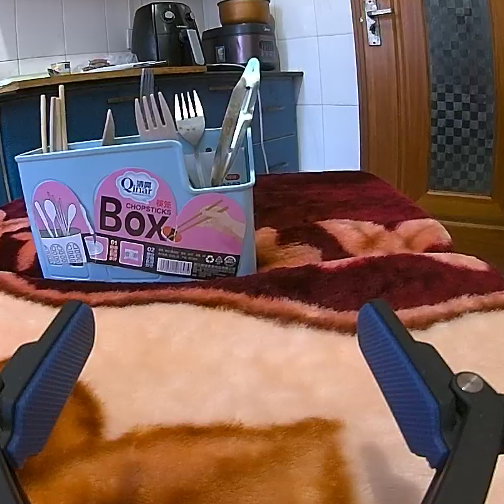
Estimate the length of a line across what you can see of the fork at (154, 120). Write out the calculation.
Real size ≈ 3.1 cm
Endpoints: (148, 96), (159, 140)
Apparent size = √((159 - 148)² + (140 - 96)²) = 45 px
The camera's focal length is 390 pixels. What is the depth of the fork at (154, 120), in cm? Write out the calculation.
Distance from the camera = focal length × real size / apparent size = 390 × 3.1 / 45 = 26.9 cm
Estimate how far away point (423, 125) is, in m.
1.25
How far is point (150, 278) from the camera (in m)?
0.29
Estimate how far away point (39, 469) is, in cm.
11.8
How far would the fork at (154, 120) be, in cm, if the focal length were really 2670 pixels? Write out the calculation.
Distance from the camera = focal length × real size / apparent size = 2670 × 3.1 / 45 = 183.9 cm
